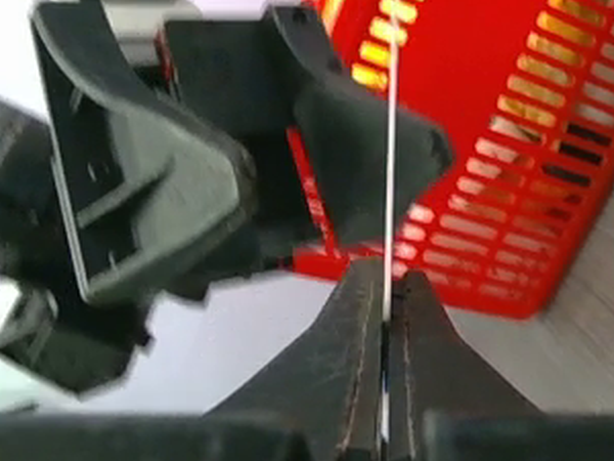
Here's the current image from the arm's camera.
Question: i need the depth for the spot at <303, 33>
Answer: 30.0 cm

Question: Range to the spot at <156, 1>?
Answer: 31.8 cm

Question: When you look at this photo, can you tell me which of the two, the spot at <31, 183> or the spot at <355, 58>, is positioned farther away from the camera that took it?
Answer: the spot at <355, 58>

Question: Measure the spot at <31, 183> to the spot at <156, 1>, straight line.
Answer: 8.7 cm

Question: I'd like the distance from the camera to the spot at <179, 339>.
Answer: 87.8 cm

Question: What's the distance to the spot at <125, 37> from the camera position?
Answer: 28.4 cm

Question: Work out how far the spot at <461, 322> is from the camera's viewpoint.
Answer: 76.2 cm

